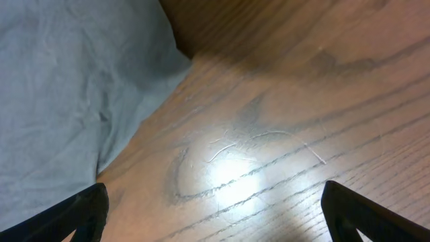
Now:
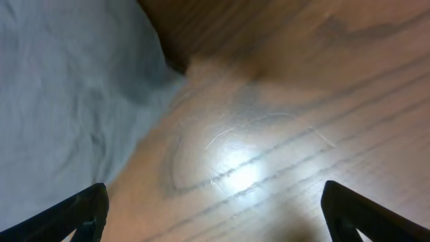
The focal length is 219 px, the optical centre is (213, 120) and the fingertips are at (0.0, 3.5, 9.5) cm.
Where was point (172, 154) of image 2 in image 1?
[178, 164]
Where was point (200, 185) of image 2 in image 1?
[203, 193]
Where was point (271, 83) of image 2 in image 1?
[272, 104]
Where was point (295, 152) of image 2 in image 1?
[291, 167]
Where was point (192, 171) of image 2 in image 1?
[196, 180]
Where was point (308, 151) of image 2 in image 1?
[302, 166]
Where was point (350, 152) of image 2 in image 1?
[340, 168]
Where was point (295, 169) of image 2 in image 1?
[291, 182]
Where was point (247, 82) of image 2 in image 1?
[250, 102]
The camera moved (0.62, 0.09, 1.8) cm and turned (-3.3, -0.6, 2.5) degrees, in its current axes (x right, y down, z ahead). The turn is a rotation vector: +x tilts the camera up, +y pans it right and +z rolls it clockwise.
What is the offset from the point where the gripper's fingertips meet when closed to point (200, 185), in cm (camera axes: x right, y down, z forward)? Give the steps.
Match in image 1: (203, 193)
Lens distortion: small
With the camera's turn undone = (203, 193) rotated by (3.3, 0.6, -2.5) degrees = (208, 180)
Disparity in x = 208 - 200 = 8 px, too small to triangulate
Depth by eye ≈ 18.3 cm
Right of the camera = (x - centre x) × depth / focal length = (200 - 213) × 18.3 / 219 = -1.1 cm
Down from the camera = (y - centre y) × depth / focal length = (185 - 120) × 18.3 / 219 = 5.4 cm
Offset = (right, down, depth) - fingertips = (-1.1, 5.4, 18.3) - (0.0, 3.5, 9.5) = (-1.1, 1.9, 8.8) cm
If I closed now, would that point be between the fingertips? no
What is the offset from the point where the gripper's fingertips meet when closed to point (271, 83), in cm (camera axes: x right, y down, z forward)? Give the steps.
Match in image 1: (272, 104)
Lens distortion: small
With the camera's turn undone = (272, 104) rotated by (3.3, 0.6, -2.5) degrees = (274, 89)
Disparity in y = 89 - 83 = 6 px, too small to triangulate
Depth by eye ≈ 15.3 cm
Right of the camera = (x - centre x) × depth / focal length = (271 - 213) × 15.3 / 219 = 4.1 cm
Down from the camera = (y - centre y) × depth / focal length = (83 - 120) × 15.3 / 219 = -2.6 cm
Offset = (right, down, depth) - fingertips = (4.1, -2.6, 15.3) - (0.0, 3.5, 9.5) = (4.1, -6.1, 5.8) cm
If I closed now, would that point be between the fingertips? no
